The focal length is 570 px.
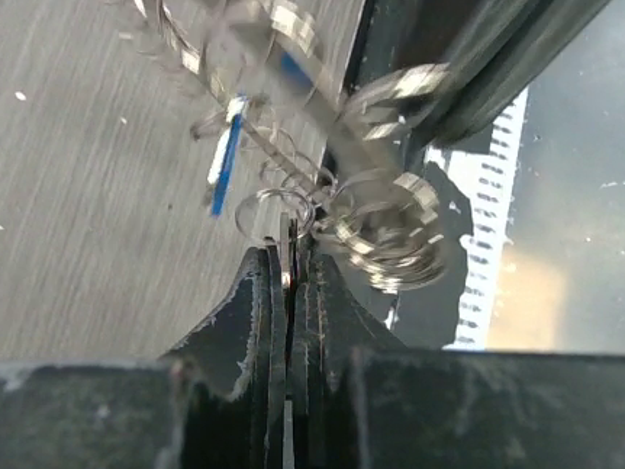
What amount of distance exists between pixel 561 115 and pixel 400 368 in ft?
1.436

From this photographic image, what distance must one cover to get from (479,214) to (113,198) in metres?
0.241

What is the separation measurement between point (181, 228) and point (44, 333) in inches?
3.80

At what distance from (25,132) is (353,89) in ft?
0.688

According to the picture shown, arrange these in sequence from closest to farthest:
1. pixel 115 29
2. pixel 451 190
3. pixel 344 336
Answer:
pixel 344 336
pixel 115 29
pixel 451 190

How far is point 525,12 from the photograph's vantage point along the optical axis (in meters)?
0.093

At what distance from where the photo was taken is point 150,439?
3.3cm

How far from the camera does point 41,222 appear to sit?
0.329 m

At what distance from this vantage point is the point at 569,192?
41.4 cm

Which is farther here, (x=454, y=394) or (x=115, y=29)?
(x=115, y=29)

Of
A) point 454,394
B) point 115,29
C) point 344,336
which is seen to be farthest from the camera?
point 115,29

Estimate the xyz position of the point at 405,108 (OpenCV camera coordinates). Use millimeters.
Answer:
(17, -23, 102)

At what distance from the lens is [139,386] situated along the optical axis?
0.112 ft

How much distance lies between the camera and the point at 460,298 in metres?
0.382

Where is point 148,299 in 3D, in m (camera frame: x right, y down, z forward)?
(-0.097, 0.038, 0.338)

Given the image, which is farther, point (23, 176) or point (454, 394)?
point (23, 176)

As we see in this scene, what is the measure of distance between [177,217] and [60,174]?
0.073m

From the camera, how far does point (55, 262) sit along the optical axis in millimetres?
328

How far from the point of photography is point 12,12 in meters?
0.340

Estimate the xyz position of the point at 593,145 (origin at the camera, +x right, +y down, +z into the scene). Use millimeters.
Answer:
(211, -67, 424)

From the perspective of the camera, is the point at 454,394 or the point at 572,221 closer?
the point at 454,394

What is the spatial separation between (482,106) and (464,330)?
0.302 metres

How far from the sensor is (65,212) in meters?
0.333
